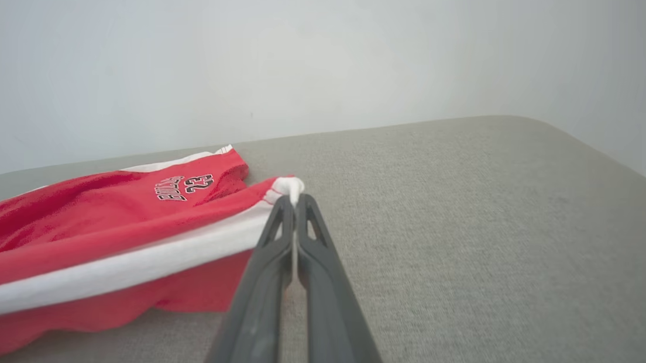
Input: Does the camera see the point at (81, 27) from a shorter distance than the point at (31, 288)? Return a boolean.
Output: False
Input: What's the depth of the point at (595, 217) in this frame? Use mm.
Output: 241
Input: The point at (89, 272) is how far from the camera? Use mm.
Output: 120
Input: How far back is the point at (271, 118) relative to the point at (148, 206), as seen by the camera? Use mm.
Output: 338
